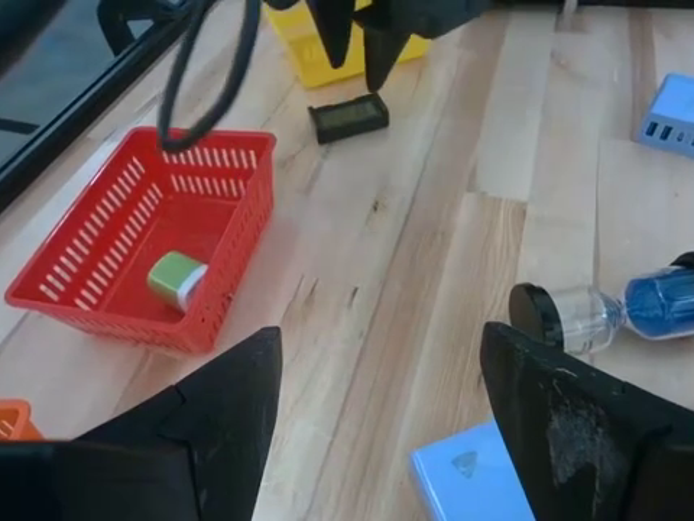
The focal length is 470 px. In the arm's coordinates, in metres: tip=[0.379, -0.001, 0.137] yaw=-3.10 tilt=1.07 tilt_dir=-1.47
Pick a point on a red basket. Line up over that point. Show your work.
Red basket: at (185, 203)
Going straight down, the gripper lands at: (403, 508)
Gap right in the image ≈ -0.147 m
Gap up in the image ≈ 0.215 m
Image right, in the arm's axes = (cos(yaw), sin(yaw)) = (cos(-3.10), sin(-3.10)) = (-0.999, -0.042)
Image up, in the arm's axes = (-sin(yaw), cos(yaw)) = (0.042, -0.999)
Move = gap right × image right + gap up × image up = -0.147 × (-0.999, -0.042) + 0.215 × (0.042, -0.999) = (0.156, -0.209) m
Goal = tip + move = (0.379, -0.001) + (0.156, -0.209) = (0.535, -0.210) m
Length of the move = √(0.156² + (-0.209)²) = 0.261 m
Already lined up (within 0.02 m)? 0.261 ≥ 0.02, so no
